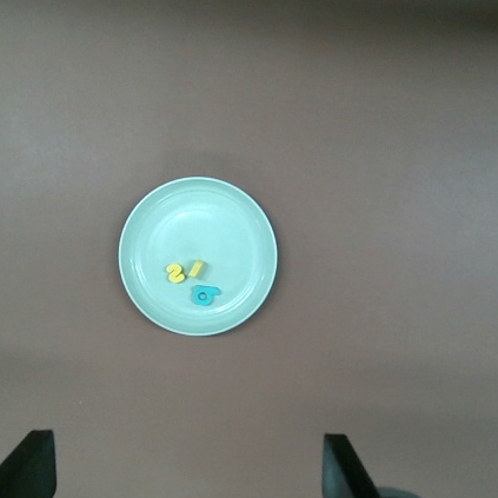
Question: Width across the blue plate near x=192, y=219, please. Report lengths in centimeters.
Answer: Somewhere near 20.0 centimeters.

